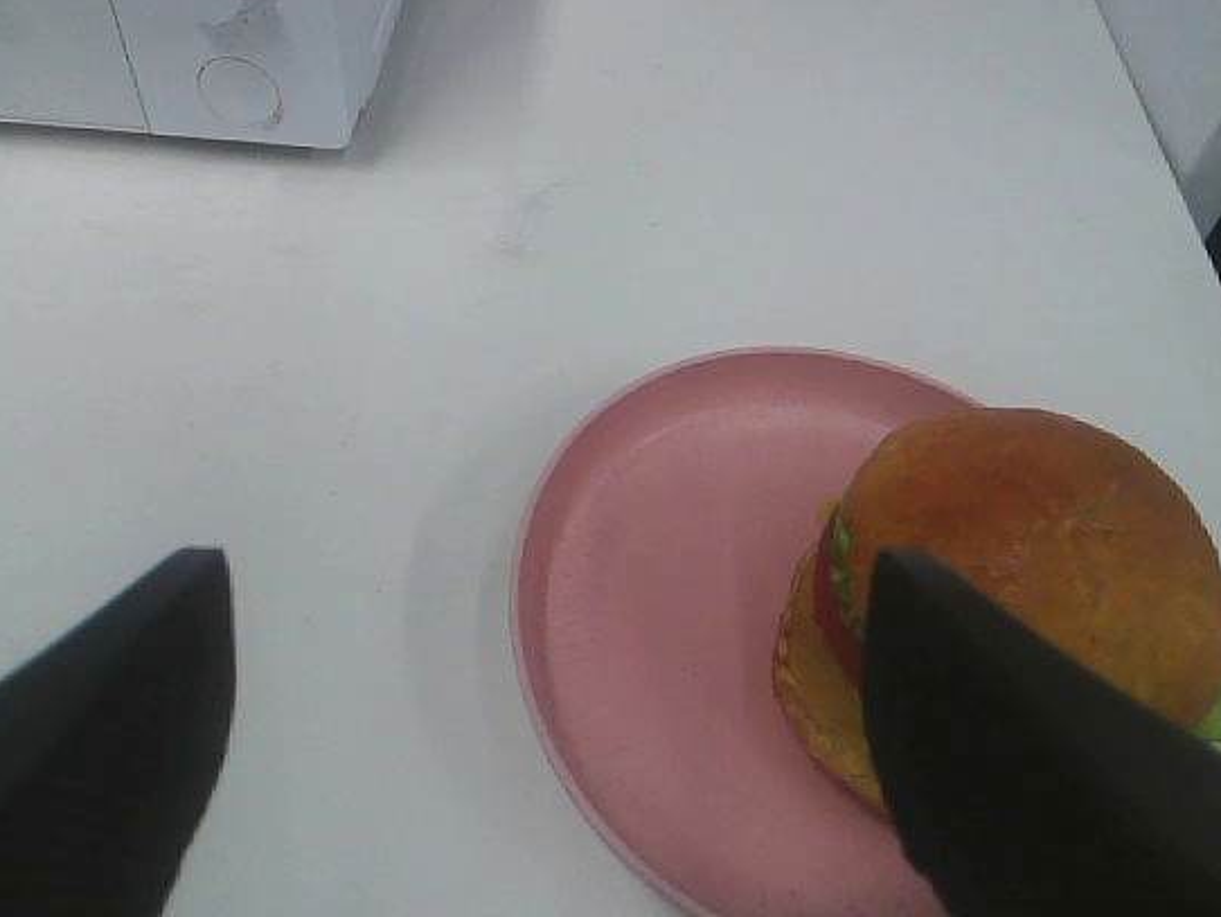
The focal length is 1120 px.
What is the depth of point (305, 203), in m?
0.518
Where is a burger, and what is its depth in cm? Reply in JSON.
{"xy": [1057, 517], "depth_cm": 29.0}
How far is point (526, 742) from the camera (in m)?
0.352
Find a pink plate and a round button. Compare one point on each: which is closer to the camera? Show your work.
Pink plate: at (672, 521), depth: about 40.2 cm
Round button: at (242, 93), depth: about 49.9 cm
Compare the depths: 40.2 < 49.9
Closer: pink plate
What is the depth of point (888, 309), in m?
0.484
